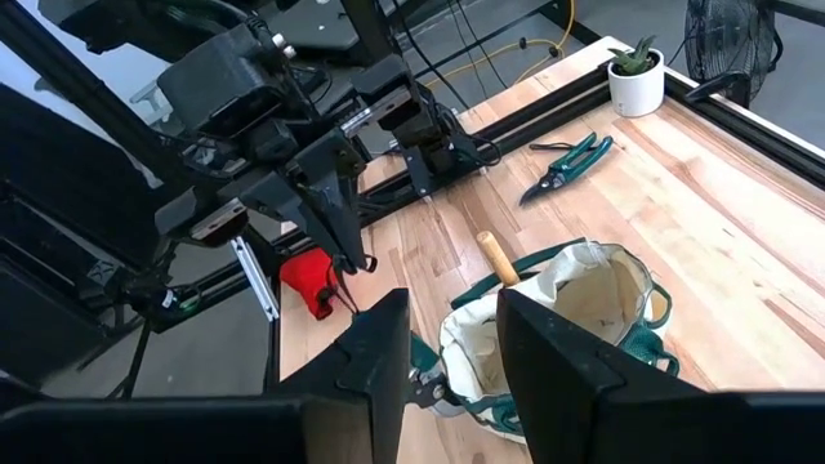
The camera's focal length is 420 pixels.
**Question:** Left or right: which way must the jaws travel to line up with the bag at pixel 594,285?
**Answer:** Right

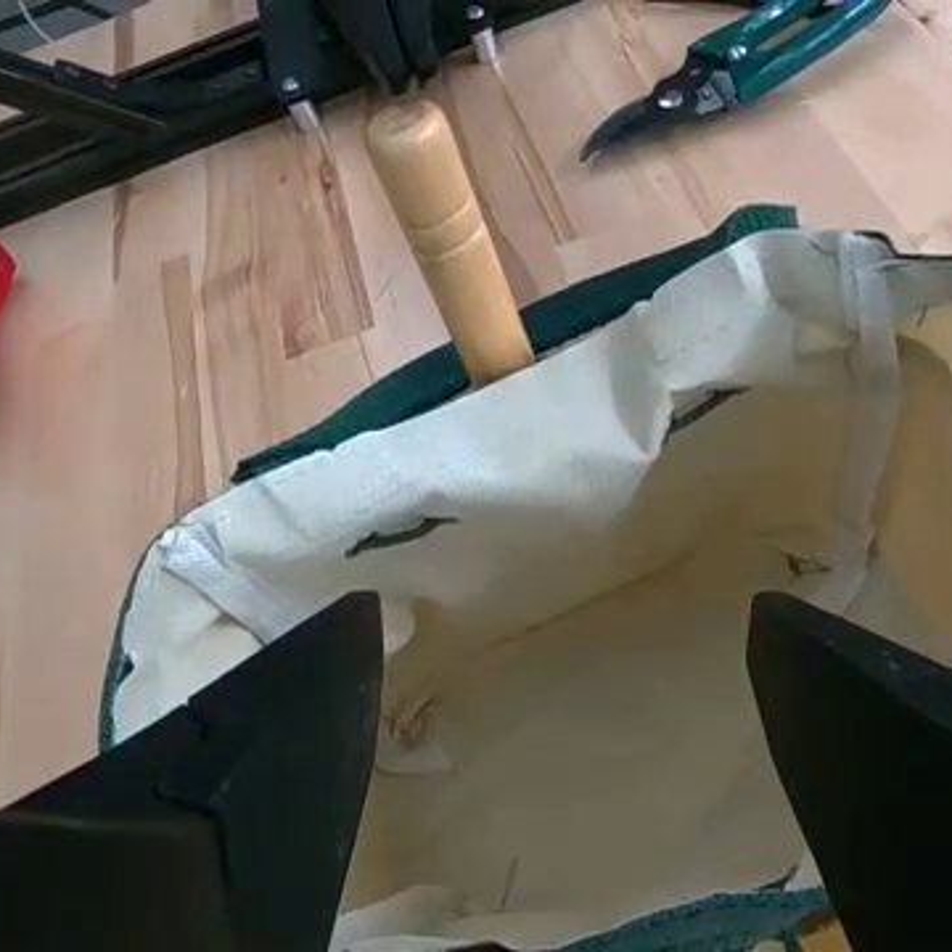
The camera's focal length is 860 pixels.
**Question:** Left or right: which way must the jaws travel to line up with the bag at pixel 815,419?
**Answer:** Right

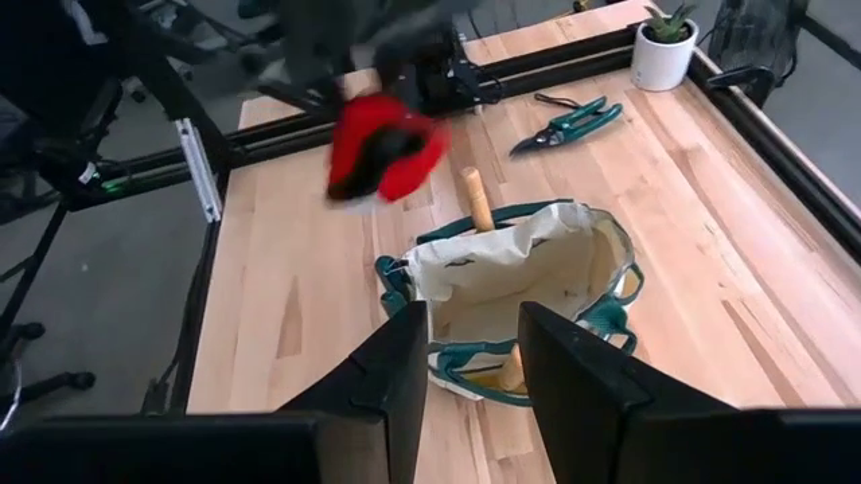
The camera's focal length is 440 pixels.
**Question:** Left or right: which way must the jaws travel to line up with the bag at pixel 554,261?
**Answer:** Right

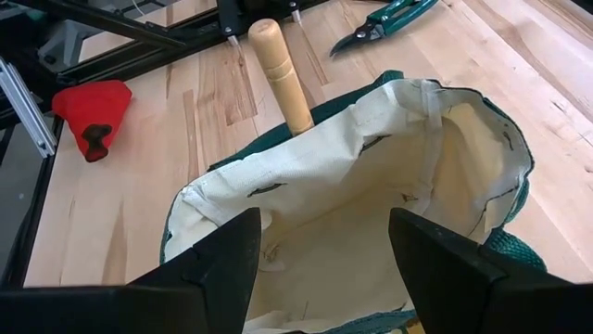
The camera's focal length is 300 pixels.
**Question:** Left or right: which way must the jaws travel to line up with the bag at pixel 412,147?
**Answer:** Right

